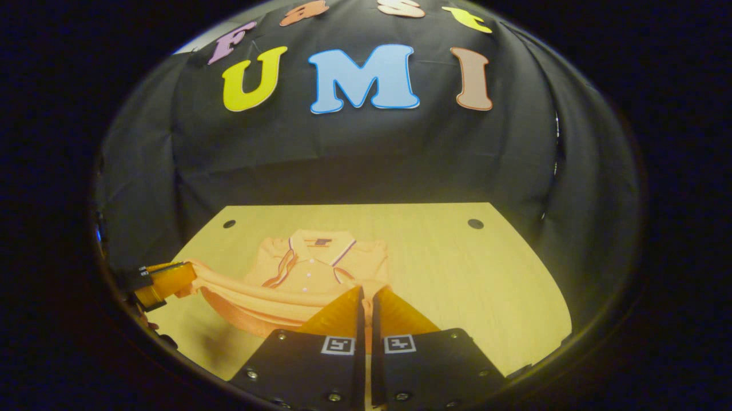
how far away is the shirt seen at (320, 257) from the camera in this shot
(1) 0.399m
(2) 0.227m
(1) 0.399m
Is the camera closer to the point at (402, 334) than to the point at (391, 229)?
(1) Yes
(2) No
(1) Yes
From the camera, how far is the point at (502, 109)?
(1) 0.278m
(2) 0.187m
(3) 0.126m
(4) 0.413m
(4) 0.413m
